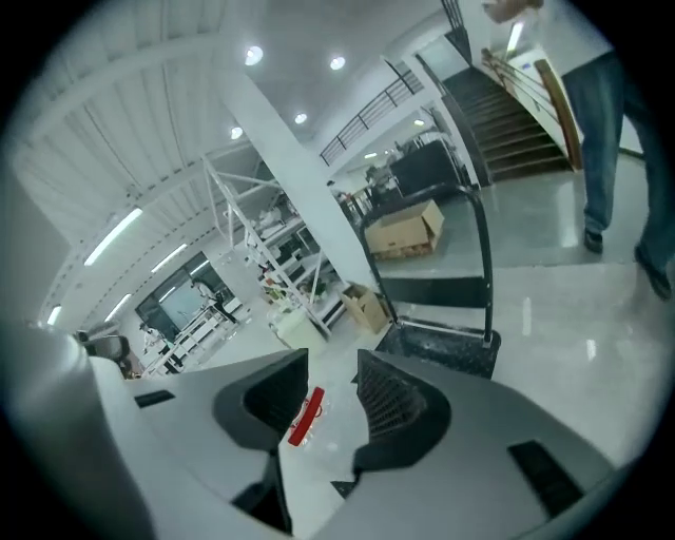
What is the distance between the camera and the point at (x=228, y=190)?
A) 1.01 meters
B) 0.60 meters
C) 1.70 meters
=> A
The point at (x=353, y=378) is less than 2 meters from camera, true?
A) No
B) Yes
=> B
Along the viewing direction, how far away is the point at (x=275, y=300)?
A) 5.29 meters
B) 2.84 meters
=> B
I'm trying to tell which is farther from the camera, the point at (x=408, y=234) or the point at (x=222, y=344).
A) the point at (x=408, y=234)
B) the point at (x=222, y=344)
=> B
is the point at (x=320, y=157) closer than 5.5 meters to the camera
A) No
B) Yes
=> A
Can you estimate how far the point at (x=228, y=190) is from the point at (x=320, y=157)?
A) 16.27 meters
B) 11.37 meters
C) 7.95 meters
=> C
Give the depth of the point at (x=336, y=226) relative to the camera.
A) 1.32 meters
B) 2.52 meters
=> A
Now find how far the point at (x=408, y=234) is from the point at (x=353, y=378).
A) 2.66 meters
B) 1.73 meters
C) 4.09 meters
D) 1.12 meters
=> D
